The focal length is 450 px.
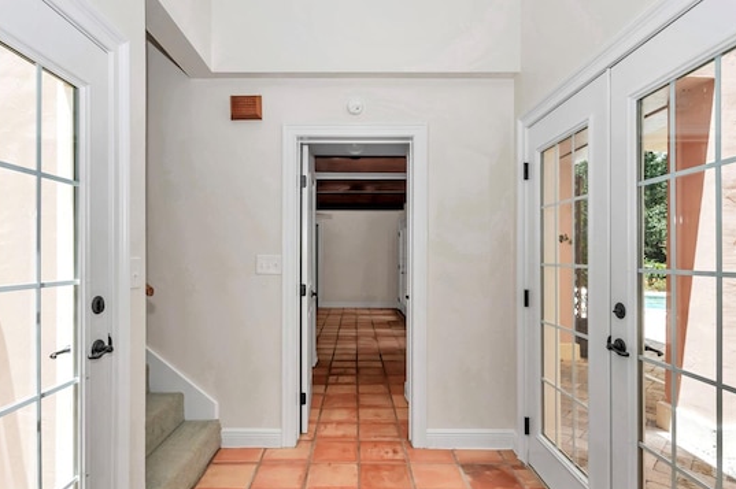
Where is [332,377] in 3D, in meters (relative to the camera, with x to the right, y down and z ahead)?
(-0.33, 1.23, 4.19)

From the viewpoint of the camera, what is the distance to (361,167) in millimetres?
5992

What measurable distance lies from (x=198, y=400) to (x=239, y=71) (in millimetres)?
1964

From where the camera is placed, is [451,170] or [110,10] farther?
[451,170]

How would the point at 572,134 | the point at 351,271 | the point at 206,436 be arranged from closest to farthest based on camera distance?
the point at 572,134 → the point at 206,436 → the point at 351,271

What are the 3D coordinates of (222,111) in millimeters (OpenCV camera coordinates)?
(-878, -802, 2728)

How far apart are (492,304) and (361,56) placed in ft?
5.44

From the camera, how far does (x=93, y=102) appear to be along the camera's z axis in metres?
1.52

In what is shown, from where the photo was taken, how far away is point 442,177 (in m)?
2.74

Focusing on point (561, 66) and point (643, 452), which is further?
point (561, 66)

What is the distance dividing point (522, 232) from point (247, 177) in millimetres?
1656

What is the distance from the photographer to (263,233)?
2726 millimetres

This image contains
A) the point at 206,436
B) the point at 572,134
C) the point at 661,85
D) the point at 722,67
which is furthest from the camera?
the point at 206,436

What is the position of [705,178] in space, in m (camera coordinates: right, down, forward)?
(0.97, -0.19, 1.32)

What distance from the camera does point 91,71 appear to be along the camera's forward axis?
4.91 ft

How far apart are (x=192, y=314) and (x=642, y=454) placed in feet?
7.69

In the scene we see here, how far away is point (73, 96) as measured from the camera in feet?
4.75

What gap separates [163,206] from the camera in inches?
108

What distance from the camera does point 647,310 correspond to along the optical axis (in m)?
1.57

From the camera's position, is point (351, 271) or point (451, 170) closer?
point (451, 170)

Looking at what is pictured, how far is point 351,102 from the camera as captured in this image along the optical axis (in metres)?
2.72

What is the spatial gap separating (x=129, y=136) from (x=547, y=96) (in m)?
1.89

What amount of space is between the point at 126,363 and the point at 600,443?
6.06 ft
